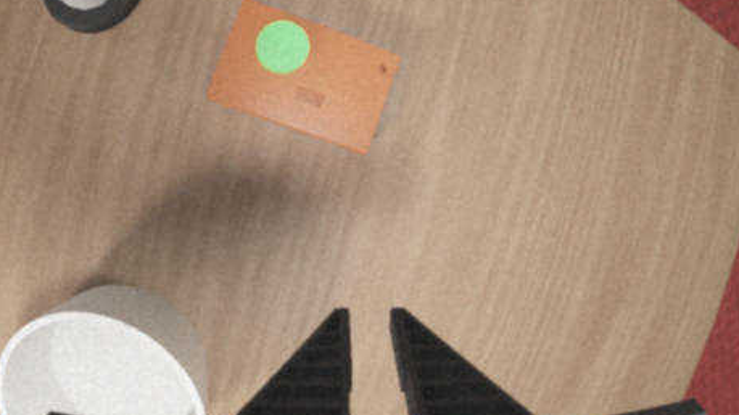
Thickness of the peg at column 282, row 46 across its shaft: 39 millimetres
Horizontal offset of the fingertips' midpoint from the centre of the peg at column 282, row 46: 123 millimetres
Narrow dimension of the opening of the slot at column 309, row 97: 10 millimetres
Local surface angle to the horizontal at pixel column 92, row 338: 0°
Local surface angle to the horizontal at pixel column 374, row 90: 0°
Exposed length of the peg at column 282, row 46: 11 millimetres
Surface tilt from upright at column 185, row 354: 4°
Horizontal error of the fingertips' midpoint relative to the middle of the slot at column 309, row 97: 86 millimetres
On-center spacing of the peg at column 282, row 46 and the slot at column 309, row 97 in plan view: 42 millimetres
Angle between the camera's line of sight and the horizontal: 76°
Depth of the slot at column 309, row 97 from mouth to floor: 6 millimetres
